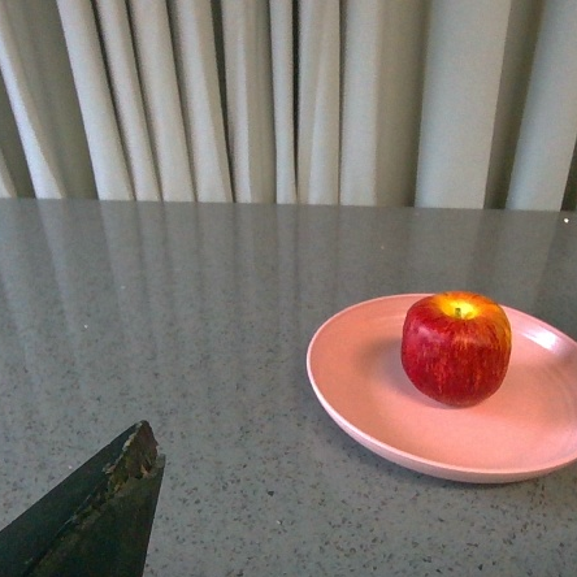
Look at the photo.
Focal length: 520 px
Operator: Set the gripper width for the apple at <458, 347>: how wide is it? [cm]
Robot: Around 6.5 centimeters, I'd say.
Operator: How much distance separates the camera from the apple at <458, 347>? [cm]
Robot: 30.1 centimeters or so.
